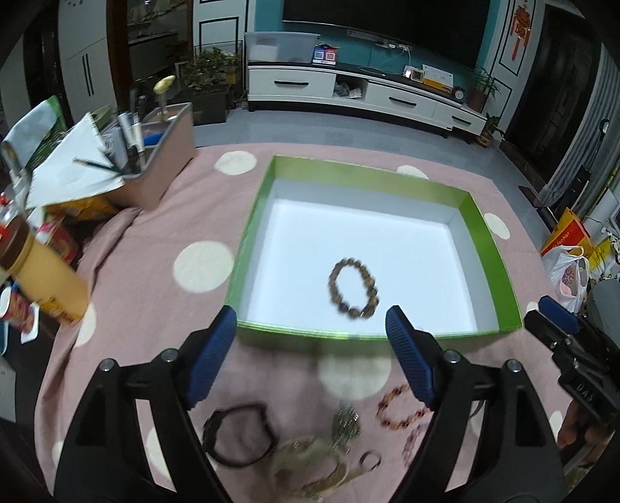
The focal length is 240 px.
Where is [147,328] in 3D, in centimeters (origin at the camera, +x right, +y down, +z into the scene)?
(-17.1, 8.7, 19.6)

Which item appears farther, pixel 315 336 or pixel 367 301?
pixel 367 301

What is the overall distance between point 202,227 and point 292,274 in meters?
0.136

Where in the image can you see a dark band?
(238, 435)

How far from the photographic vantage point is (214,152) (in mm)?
394

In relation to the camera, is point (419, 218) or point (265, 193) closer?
point (265, 193)

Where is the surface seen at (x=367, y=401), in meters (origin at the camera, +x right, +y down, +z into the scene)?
(0.053, 0.145, 0.181)

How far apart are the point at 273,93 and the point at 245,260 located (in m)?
1.643

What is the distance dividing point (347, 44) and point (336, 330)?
202.0 centimetres

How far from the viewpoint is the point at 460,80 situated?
146.2cm

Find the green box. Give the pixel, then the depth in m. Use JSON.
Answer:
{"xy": [500, 271], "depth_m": 0.207}

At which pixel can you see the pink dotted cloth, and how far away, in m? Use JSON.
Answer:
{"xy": [147, 247], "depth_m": 0.255}

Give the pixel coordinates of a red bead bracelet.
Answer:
(399, 410)

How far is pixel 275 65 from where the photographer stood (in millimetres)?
1241

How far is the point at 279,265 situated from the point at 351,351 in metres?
0.123

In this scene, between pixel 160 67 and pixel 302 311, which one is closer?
pixel 302 311

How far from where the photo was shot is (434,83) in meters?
1.491

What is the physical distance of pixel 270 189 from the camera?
0.896ft

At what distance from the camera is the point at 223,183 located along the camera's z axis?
341 mm

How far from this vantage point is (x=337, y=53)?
4.656 ft

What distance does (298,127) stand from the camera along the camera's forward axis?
4.692ft
